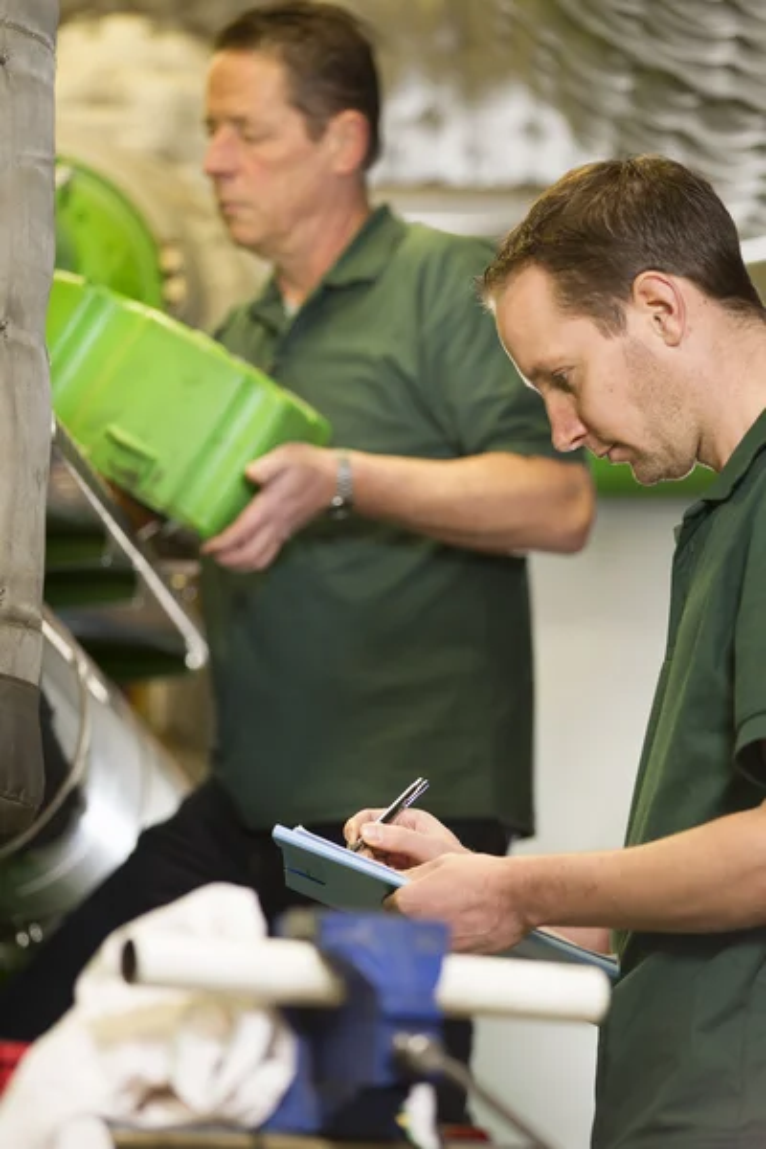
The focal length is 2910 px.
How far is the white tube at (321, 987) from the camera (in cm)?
174.8
